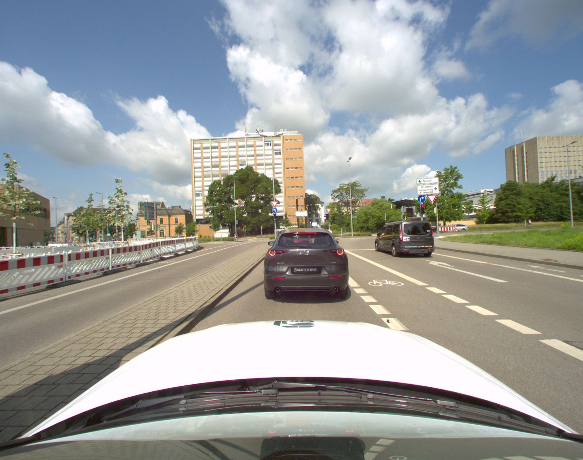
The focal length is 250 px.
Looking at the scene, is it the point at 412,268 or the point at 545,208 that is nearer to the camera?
the point at 412,268

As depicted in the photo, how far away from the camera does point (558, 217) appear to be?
62114mm

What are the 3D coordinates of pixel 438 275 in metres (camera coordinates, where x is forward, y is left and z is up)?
(7.58, -4.45, -1.36)

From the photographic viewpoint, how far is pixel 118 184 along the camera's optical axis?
18628 mm

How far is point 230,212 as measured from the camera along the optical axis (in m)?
63.4

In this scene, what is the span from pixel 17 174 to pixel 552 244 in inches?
1075

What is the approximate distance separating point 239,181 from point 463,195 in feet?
179

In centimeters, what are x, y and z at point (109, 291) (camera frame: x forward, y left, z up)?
(673, 497, -164)

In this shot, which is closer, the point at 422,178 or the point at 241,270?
the point at 241,270

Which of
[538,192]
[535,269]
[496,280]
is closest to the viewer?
[496,280]

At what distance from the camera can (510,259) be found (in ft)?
34.5

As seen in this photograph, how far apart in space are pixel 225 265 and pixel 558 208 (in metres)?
88.2

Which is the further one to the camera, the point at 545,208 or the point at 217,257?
the point at 545,208

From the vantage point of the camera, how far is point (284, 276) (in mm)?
4691

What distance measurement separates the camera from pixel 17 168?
12.4 m

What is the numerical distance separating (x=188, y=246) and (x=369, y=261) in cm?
1471

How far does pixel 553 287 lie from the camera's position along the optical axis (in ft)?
19.5

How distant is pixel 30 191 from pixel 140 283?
10.9m

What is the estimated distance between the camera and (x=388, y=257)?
12412 millimetres

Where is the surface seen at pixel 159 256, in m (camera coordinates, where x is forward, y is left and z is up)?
(14.43, 7.77, -1.54)

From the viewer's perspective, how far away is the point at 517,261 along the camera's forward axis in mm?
10133

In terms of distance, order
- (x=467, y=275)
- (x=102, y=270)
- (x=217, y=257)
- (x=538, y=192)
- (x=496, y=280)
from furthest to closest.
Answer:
(x=538, y=192) → (x=217, y=257) → (x=102, y=270) → (x=467, y=275) → (x=496, y=280)

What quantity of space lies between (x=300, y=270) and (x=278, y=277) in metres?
0.46
